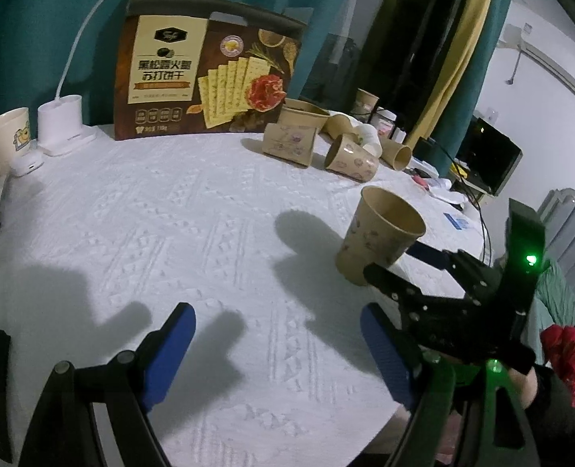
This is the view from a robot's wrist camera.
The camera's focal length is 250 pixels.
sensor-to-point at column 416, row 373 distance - 65 millimeters
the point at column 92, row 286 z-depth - 149 millimeters
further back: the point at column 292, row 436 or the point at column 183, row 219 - The point at column 183, row 219
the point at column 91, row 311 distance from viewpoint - 135 millimeters
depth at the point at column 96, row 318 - 134 millimeters
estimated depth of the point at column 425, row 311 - 148 millimeters
